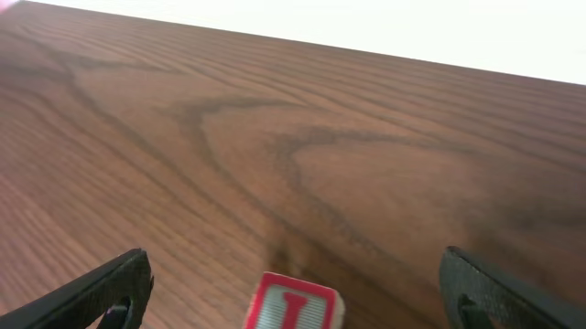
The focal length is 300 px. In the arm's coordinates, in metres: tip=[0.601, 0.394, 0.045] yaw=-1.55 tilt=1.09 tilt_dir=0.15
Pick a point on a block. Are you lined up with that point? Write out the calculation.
Block: pixel (296, 304)
Spot straight below the gripper: (299, 283)
Gap right in the image ~ -0.001 m
Gap up in the image ~ -0.006 m
Image right, in the arm's axes = (cos(yaw), sin(yaw)) = (cos(-1.55), sin(-1.55)) = (0.021, -1.000)
Image up, in the arm's axes = (-sin(yaw), cos(yaw)) = (1.000, 0.021)
Move = gap right * image right + gap up * image up = -0.001 * (0.021, -1.000) + (-0.006) * (1.000, 0.021) = (-0.006, 0.001) m
New position = tip + move = (0.601, 0.394) + (-0.006, 0.001) = (0.595, 0.395) m
Distance to move = sqrt((-0.006)**2 + 0.001**2) = 0.006 m
Lined up (within 0.02 m)? 0.006 < 0.02, so yes
